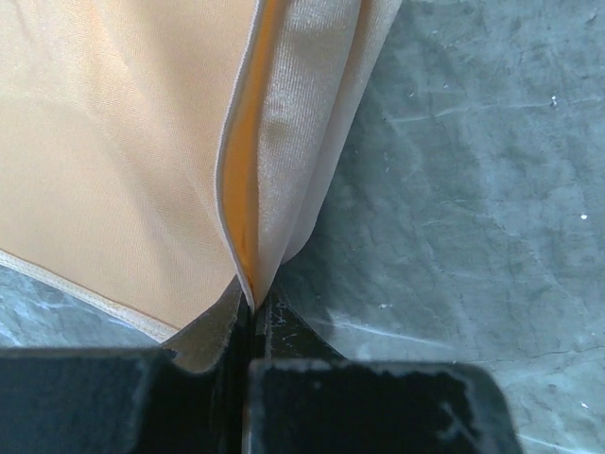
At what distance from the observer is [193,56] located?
0.433ft

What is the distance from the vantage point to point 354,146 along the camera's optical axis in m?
0.13

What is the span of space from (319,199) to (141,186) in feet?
0.24

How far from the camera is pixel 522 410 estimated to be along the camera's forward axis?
137mm

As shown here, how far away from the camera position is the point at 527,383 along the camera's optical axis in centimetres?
13.4

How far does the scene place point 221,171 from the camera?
0.438 feet

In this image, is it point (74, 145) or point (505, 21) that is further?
point (74, 145)

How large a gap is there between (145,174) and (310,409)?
0.14 m

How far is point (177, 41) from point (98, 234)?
0.298 feet

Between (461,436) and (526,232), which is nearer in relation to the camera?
(461,436)

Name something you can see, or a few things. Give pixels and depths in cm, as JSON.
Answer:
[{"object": "napkin", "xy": [85, 161], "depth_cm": 16.2}]

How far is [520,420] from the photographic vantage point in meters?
0.14

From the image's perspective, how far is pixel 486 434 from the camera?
31 millimetres

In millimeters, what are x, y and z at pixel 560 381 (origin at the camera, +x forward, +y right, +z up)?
(130, 80, -48)

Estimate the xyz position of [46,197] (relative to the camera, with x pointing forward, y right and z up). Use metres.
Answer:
(0.177, -0.116, 0.014)

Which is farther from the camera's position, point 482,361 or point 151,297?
point 151,297

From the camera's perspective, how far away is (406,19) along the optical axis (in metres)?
0.11
